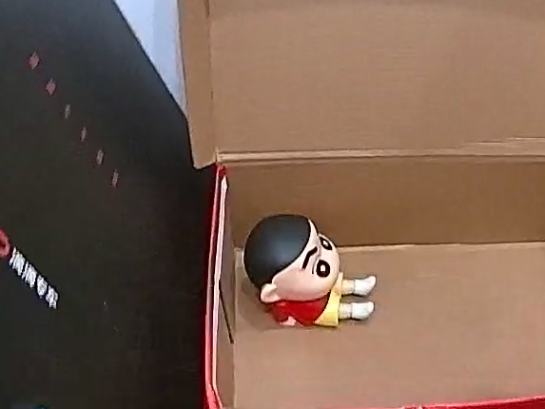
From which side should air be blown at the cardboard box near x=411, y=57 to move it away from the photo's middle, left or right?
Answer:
Left
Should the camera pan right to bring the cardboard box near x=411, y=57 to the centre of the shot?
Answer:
Yes
